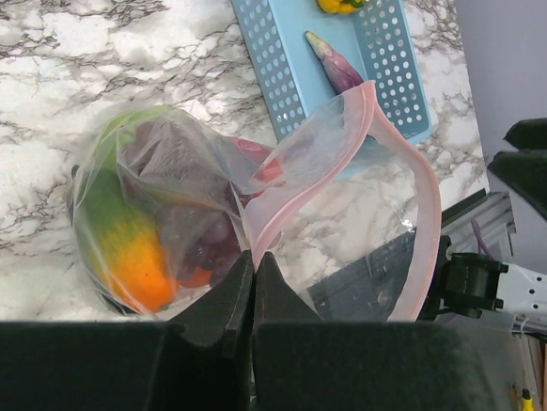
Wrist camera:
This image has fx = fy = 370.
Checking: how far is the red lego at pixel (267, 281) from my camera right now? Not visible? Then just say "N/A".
N/A
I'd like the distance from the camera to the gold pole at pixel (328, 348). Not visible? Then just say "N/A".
N/A
Find the zip-top bag. Give the pixel, then the depth in inches. Not visible? Then just say "N/A".
(206, 170), 9.6 in
Does the camera see the spot at (511, 304) at a greater distance than the spot at (487, 161)? Answer yes or no.
no
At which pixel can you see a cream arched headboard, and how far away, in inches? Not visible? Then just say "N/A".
N/A
Give the depth of the spot at (155, 74) relative to the camera.
Depth: 15.9 in.
